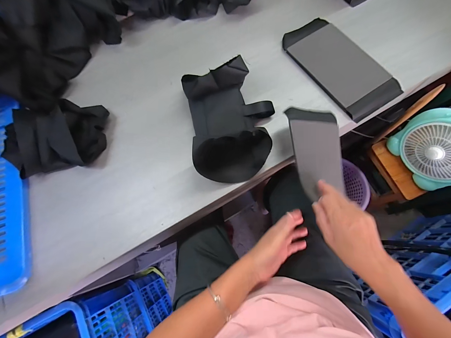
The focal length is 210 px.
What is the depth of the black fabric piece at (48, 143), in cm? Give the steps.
Endpoints: (4, 145), (106, 124)
True size ≈ 23.3 cm
Apparent size = √((106 - 4)² + (145 - 124)²) = 104 px
Depth = focal length · true size / apparent size = 210 · 23.3 / 104 = 47.0 cm
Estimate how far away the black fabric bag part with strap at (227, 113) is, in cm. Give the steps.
Endpoints: (236, 56), (236, 183)
True size ≈ 27.1 cm
Apparent size = 183 - 56 = 127 px
Depth = focal length · true size / apparent size = 210 · 27.1 / 127 = 44.8 cm
